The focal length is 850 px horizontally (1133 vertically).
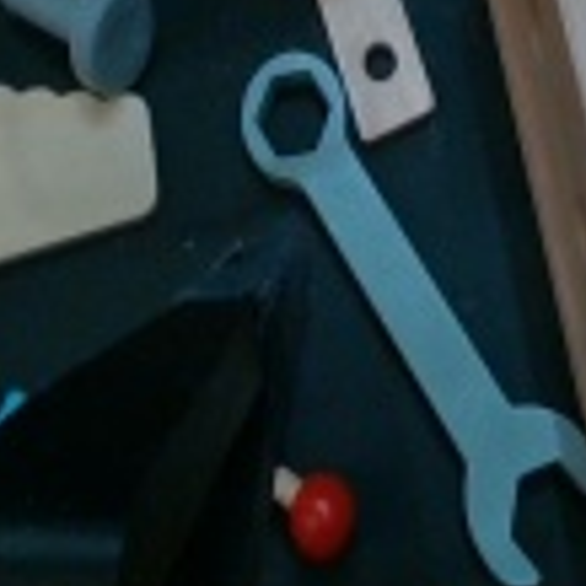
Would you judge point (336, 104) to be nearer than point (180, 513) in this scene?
No

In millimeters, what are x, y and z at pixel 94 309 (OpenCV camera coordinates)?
(-62, 3, 281)

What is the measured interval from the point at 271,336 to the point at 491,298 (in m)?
0.16

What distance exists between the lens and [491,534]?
0.25 m

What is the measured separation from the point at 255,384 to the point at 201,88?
0.19 meters

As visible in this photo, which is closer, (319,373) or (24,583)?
(24,583)

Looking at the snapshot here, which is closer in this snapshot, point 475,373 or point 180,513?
point 180,513

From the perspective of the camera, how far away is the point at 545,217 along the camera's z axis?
25.9 cm

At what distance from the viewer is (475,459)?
0.825 feet

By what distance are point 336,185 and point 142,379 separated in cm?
18.3

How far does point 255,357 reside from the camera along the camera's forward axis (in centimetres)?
11.4

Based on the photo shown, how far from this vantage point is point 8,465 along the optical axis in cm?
8.4

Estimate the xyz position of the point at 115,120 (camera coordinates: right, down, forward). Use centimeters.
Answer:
(-5.9, -4.4, 29.1)

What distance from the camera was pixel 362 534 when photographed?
0.26m

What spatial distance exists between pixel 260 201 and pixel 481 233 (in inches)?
2.85

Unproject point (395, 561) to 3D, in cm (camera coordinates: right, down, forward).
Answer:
(3.0, 5.8, 25.4)

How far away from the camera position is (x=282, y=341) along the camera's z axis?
0.13m

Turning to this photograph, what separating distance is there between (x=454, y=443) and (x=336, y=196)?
6.9cm

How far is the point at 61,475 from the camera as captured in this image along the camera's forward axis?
0.268 feet

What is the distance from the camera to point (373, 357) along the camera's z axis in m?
0.27

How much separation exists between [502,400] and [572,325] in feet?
0.09
